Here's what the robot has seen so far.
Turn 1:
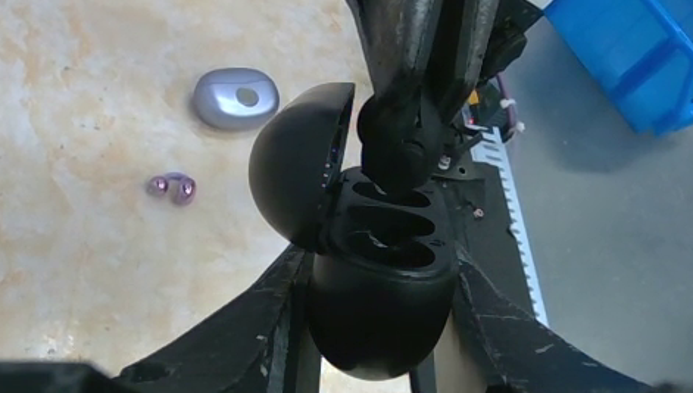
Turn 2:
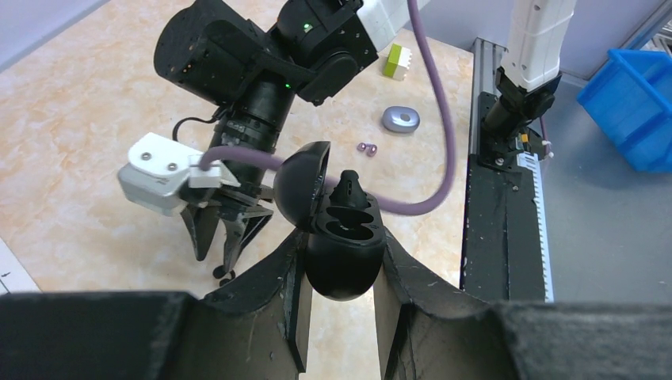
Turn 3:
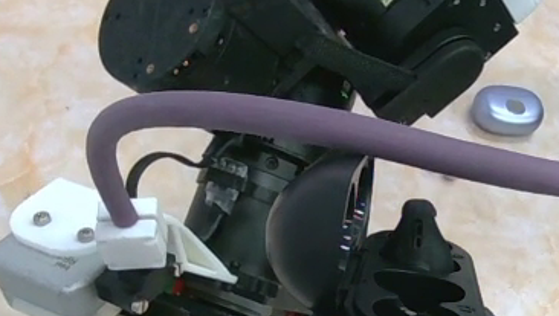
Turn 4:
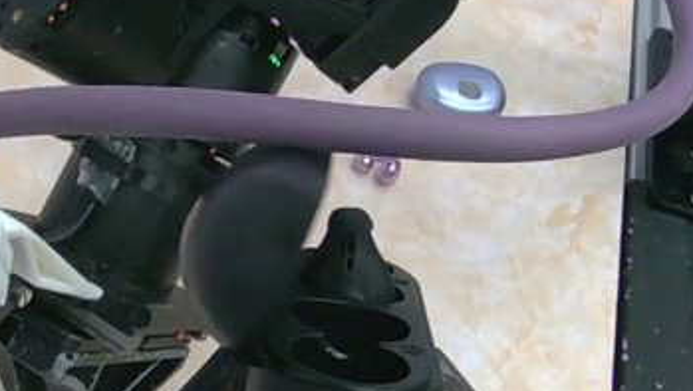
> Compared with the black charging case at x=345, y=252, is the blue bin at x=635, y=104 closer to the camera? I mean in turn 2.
No
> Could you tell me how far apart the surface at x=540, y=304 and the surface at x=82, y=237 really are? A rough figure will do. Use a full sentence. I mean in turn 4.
The direct distance between the surface at x=540, y=304 and the surface at x=82, y=237 works out to 12 in.
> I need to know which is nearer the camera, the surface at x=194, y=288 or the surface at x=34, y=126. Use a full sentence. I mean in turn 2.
Between the surface at x=194, y=288 and the surface at x=34, y=126, the lens is nearest to the surface at x=194, y=288.
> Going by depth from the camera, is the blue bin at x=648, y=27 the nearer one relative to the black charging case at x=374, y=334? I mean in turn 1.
No
